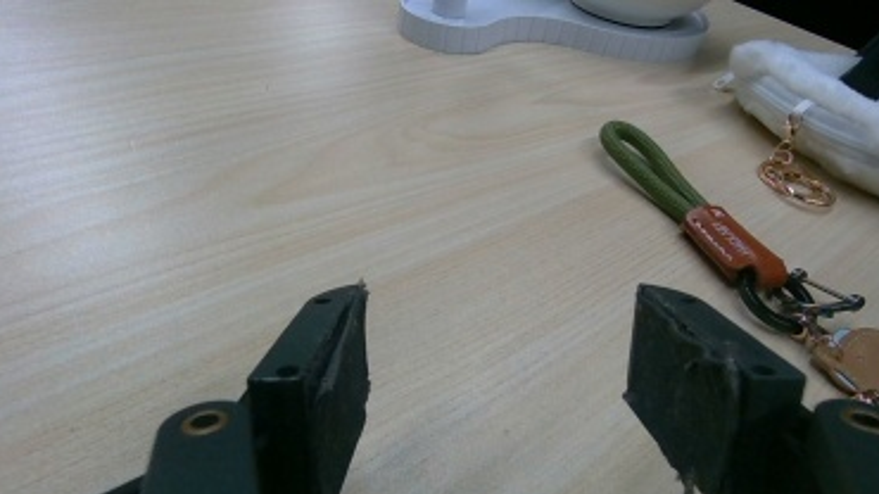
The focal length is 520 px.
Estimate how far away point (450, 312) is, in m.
0.157
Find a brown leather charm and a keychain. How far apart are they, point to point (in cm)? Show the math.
Brown leather charm: at (737, 252), depth ≈ 18.3 cm
Keychain: at (863, 357), depth ≈ 16.4 cm
Offset in the image plane ≈ 4.6 cm
Depth offset = 18.3 - 16.4 = 1.9 cm
Straight-line distance = sqrt(offset in the image plane^2 + depth offset^2) = sqrt(4.6^2 + 1.9^2) = 5.0 cm
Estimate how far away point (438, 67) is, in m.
0.278
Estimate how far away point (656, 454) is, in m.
0.135
